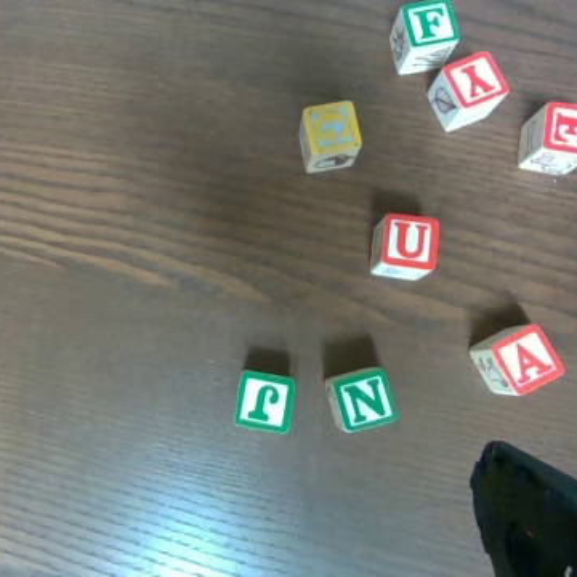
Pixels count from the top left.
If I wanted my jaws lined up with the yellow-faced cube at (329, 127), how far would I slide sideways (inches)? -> Right by 2.7 inches
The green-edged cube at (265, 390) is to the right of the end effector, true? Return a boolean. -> True
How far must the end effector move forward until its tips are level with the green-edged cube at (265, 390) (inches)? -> ~6.4 inches
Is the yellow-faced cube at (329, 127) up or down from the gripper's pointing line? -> Up
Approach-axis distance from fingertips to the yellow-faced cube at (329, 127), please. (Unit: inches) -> ~9.9 inches
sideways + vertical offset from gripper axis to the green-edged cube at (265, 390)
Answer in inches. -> Right by 1.1 inches, down by 4.1 inches
